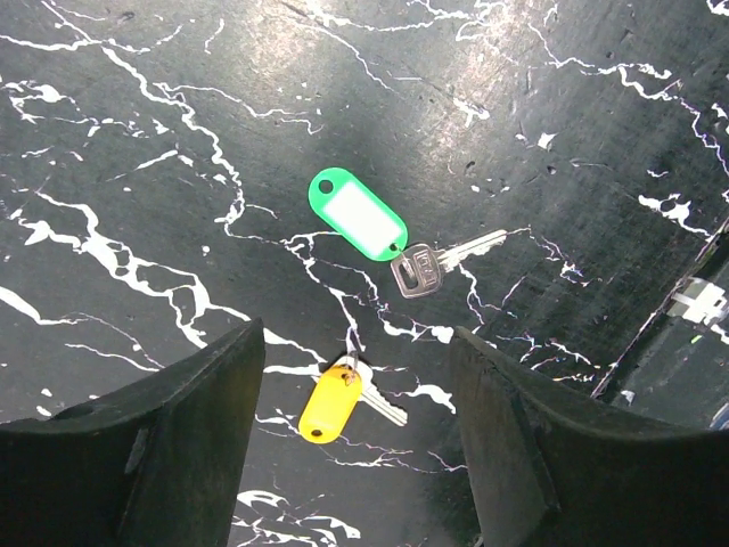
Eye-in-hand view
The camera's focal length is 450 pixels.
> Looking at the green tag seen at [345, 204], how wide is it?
0.021 m
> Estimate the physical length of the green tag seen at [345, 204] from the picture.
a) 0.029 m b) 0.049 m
b
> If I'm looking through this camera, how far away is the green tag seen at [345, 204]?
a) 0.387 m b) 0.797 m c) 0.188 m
c
